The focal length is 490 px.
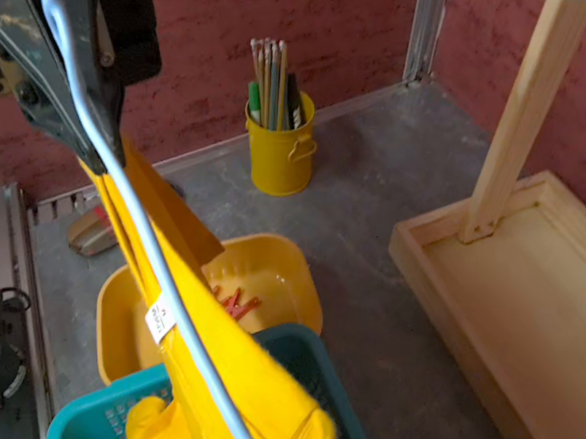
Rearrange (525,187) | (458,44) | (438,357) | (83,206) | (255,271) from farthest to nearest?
(458,44) > (83,206) > (525,187) > (255,271) > (438,357)

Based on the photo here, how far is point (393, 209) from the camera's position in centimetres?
71.7

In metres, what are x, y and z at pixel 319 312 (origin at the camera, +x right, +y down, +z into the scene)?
(0.027, 0.096, 0.537)

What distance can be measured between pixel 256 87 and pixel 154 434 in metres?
0.446

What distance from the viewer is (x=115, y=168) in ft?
0.519

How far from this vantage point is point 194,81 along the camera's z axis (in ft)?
2.533

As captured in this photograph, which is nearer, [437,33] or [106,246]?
[106,246]

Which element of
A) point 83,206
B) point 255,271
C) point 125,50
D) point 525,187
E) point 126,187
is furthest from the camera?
point 83,206

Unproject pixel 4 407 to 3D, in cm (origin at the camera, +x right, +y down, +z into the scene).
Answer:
(-32.3, 19.6, 52.3)

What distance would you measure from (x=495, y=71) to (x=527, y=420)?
50.7 centimetres

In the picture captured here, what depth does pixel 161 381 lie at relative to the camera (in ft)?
1.473

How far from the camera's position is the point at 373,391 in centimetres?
55.1

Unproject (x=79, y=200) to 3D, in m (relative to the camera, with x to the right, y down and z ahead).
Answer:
(-0.338, -0.028, 0.757)

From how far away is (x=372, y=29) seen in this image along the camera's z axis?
2.829 ft

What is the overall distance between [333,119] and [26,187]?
51.0 cm

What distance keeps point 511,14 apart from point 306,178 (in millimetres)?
360

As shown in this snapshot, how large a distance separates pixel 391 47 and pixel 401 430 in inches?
24.85

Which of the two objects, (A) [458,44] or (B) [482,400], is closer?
(B) [482,400]

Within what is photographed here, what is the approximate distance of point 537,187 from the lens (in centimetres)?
68.1

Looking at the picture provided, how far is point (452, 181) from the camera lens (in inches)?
29.49

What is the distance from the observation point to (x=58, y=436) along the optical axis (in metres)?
0.414

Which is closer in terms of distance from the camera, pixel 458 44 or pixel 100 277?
pixel 100 277

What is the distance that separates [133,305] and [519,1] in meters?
0.644
